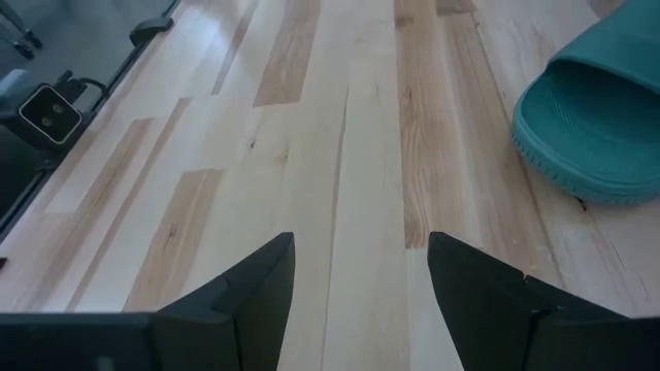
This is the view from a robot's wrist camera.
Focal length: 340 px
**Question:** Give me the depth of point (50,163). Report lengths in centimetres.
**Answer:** 31.7 cm

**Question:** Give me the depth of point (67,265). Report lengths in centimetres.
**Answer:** 24.0 cm

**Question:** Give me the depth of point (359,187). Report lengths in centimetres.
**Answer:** 23.4 cm

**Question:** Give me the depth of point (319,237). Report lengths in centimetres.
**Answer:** 21.5 cm

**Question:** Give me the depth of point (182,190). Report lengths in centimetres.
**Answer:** 26.4 cm

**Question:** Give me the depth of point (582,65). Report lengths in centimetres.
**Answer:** 21.3 cm

